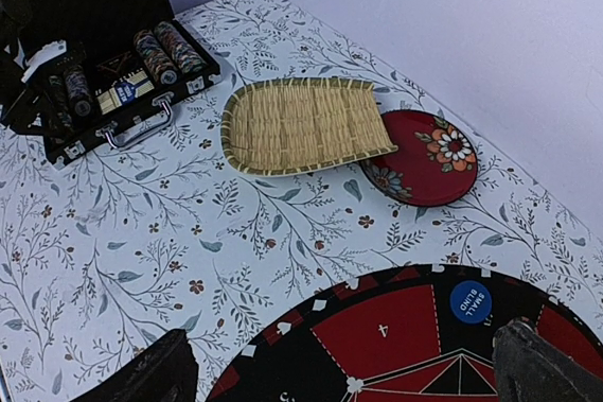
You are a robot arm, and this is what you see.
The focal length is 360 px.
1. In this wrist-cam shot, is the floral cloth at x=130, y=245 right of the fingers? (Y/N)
N
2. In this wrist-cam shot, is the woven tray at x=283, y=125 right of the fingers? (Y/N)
N
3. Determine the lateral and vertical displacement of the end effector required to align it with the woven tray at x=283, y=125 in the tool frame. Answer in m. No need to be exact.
The gripper should go 0.08 m to the left and 0.07 m down.
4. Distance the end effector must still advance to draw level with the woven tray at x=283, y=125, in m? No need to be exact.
It's 0.39 m.
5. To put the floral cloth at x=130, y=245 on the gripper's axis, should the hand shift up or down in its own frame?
Move down.
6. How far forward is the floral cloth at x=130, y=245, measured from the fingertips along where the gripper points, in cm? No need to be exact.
That'd be 23 cm.
